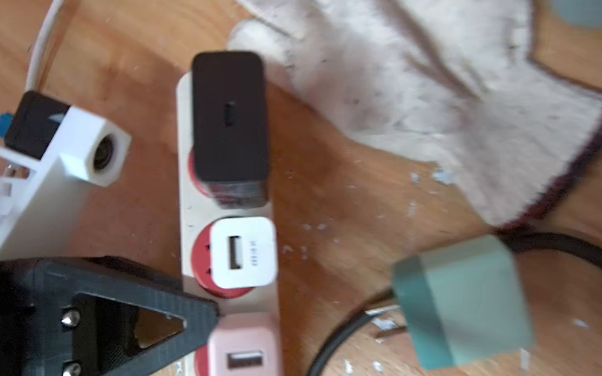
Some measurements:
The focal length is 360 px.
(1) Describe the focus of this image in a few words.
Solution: Soft and slightly blurry
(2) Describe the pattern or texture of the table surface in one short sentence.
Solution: The table has a brown wood-grain surface with small pale flecks scattered on it.
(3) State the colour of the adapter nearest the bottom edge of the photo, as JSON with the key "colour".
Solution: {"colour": "pink"}
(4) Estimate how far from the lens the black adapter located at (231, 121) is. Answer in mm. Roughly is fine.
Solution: 134 mm
